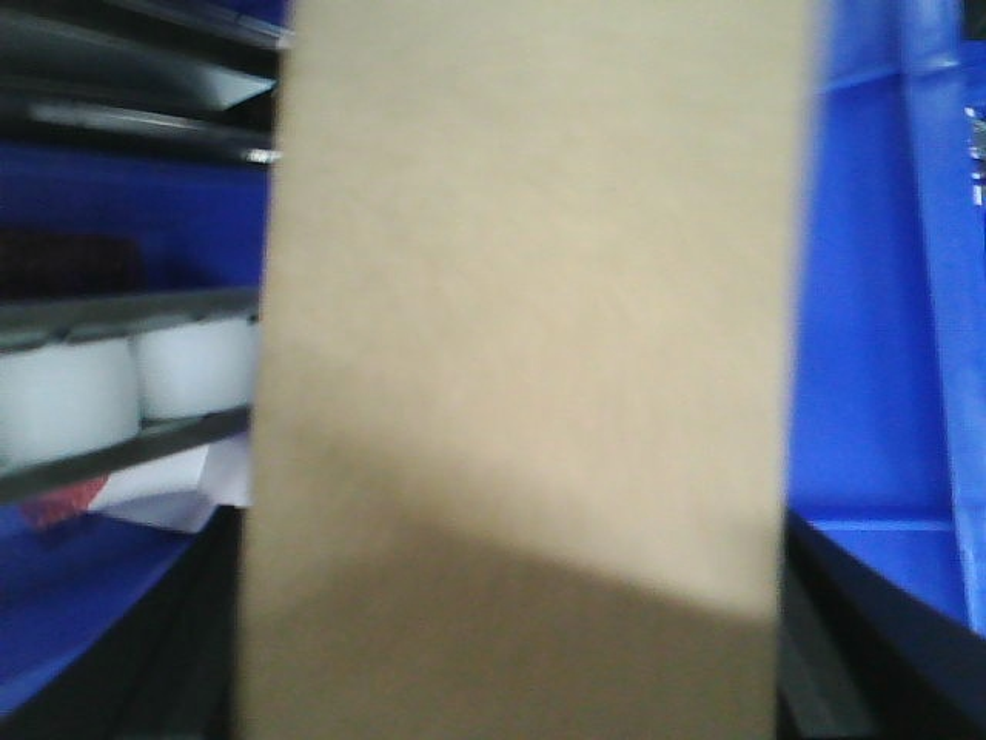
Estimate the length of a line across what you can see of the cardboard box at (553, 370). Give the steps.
Physical span ≈ 5.4 cm
Endpoints: (261, 352), (787, 386)
Apparent span = √((787 - 261)² + (386 - 352)²) = 527 px
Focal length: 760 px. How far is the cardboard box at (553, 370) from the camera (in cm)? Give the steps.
Depth = focal length × physical span / apparent span = 760 × 5.4 / 527 = 7.8 cm
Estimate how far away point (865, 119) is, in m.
0.237
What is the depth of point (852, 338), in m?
0.259
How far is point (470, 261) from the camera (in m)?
0.078
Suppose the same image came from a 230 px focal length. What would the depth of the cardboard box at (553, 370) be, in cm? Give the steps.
Depth = focal length × physical span / apparent span = 230 × 5.4 / 527 = 2.4 cm
